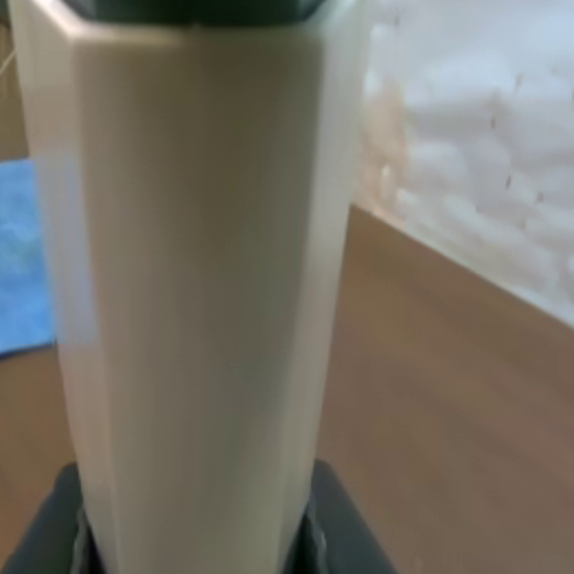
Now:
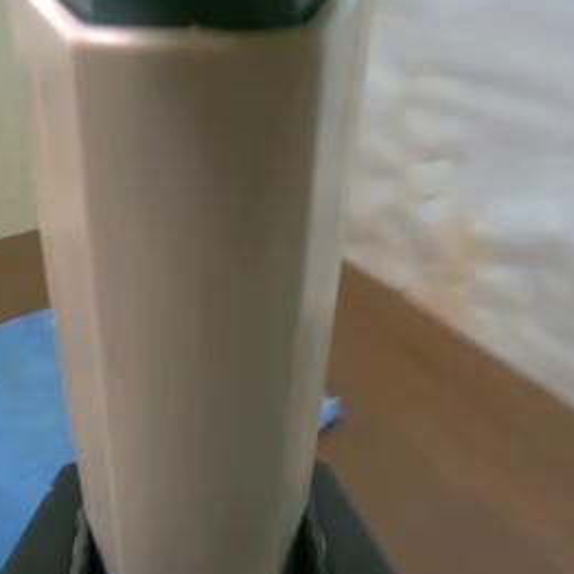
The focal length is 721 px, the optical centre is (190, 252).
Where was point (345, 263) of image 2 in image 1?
hidden
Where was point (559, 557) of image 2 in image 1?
[490, 420]
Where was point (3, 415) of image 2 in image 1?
out of view
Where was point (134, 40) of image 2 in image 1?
moved
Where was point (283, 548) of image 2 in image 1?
on the gripper
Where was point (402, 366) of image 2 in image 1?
hidden
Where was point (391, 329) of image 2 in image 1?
hidden
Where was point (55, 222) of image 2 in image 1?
moved
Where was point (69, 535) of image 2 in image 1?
on the gripper
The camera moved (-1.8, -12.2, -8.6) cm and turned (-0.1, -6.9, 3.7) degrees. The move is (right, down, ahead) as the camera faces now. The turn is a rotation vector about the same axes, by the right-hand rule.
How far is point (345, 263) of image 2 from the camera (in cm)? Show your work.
Match in image 1: hidden, so can't triangulate
Depth: about 84.4 cm
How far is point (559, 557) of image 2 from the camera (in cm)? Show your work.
Match in image 1: (490, 420)
Lens distortion: small
Corrected for the turn = (490, 420) rotated by (0.1, 6.9, -3.7) degrees = (609, 405)
Shift in y = 405 - 557 = -152 px
Pixels from centre = 405 - 252 = 153 px
Depth = (focal length * move down - pixels from centre * move ahead) / shift = (721 * (-12.2) - 153 * (-8.6)) / (-152) = (-8796.2 - (-1315.8)) / (-152) = -7480.4 / (-152) = 49.2 cm
